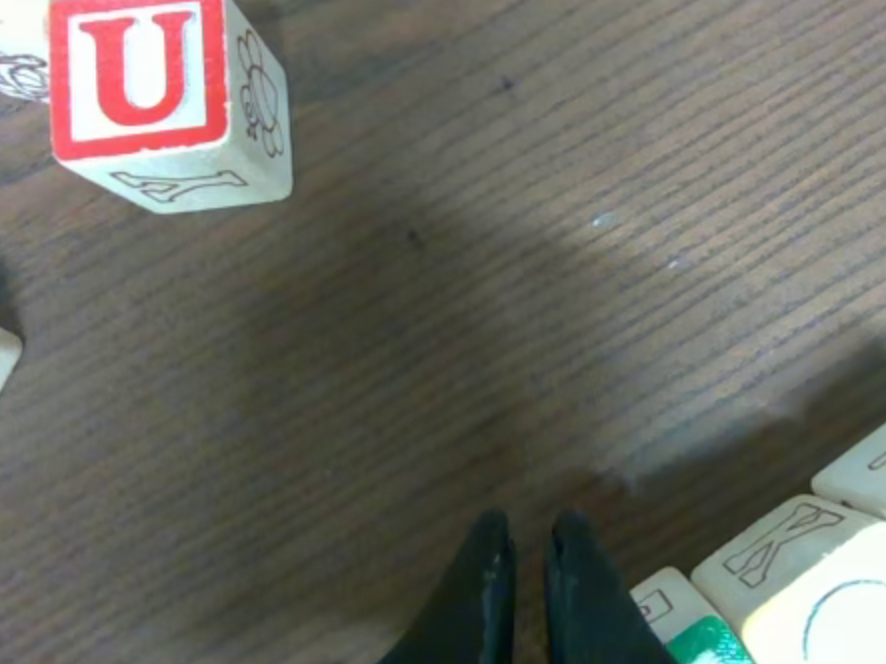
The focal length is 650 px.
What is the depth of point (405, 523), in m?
0.127
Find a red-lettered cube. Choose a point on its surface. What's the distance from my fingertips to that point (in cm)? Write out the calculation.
Where the fingertips would meet: pixel (517, 549), depth ≈ 9.5 cm
Red-lettered cube: pixel (171, 87), depth ≈ 10.7 cm
Ahead = object depth − fingertip depth = 10.7 − 9.5 = 1.2 cm
Right of the fingertips ≈ -5.7 cm
Down from the fingertips ≈ -7.2 cm
Straight-line distance = √(ahead² + right² + down²) = √(1.2² + (-5.7)² + (-7.2)²) = 9.3 cm
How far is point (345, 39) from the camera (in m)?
0.140
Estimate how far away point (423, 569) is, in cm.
12.6
